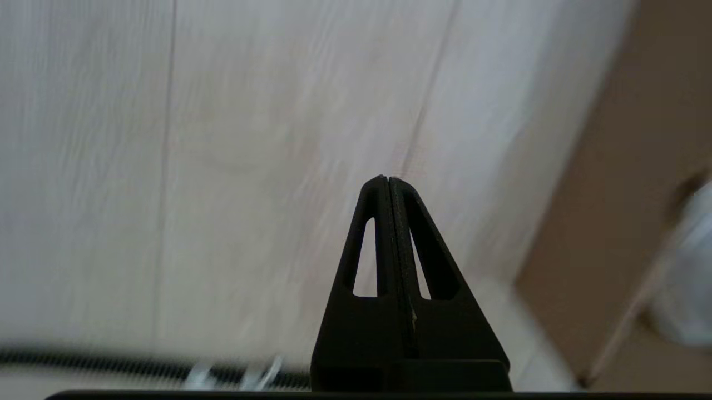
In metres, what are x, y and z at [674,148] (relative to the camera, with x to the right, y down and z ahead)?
(0.190, -0.034, 0.212)

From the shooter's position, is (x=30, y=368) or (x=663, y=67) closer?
(x=663, y=67)

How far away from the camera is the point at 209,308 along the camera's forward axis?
0.324 meters

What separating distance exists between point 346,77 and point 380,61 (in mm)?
26

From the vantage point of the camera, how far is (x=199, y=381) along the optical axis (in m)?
0.332

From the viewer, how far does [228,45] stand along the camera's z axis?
24.5 cm

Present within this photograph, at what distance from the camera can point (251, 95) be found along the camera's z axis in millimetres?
258

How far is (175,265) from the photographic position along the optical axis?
30.6 centimetres

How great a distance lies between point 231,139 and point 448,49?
0.170 meters

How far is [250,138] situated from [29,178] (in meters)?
0.172

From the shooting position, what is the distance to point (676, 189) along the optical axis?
207 mm

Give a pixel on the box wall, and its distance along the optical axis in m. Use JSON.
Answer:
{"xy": [623, 194], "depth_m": 0.239}

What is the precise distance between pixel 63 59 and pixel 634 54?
0.393 meters

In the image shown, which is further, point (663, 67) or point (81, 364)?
point (81, 364)

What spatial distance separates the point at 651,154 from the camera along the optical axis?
22.5 centimetres

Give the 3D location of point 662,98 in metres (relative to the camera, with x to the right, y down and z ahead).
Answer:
(0.193, -0.067, 0.224)

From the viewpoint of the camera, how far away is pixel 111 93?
252mm
